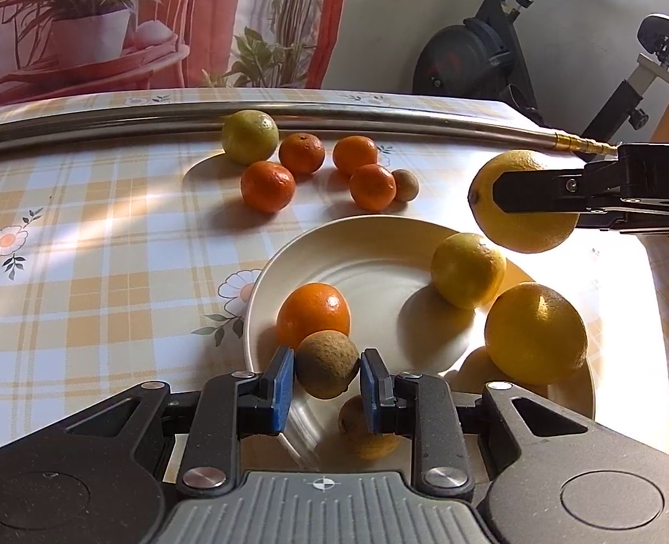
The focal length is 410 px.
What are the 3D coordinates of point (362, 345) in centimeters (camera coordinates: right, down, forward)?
(1.5, 3.9, 21.6)

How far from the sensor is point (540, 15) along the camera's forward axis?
1.099 m

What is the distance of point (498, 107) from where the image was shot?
0.639 meters

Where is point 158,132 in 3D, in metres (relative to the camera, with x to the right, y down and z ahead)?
(-0.157, -0.124, 0.328)

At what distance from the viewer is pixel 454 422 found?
0.080 metres

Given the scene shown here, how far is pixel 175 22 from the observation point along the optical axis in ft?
1.978

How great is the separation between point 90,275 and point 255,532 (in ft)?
0.700

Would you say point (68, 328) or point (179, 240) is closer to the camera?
point (68, 328)

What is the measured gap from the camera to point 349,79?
4.766 feet

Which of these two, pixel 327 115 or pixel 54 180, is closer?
pixel 54 180

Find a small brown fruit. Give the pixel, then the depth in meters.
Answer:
(328, 363), 0.137 meters

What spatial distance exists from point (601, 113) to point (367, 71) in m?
0.927

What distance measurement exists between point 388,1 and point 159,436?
1604mm

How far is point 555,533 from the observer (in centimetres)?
4.5

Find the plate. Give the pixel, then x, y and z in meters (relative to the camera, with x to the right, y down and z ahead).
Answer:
[376, 245], at (0.027, -0.017, 0.262)

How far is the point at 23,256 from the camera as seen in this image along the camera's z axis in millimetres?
208

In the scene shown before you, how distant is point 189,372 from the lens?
0.617 feet

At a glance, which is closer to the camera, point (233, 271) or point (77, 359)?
point (77, 359)

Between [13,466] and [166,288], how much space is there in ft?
0.582
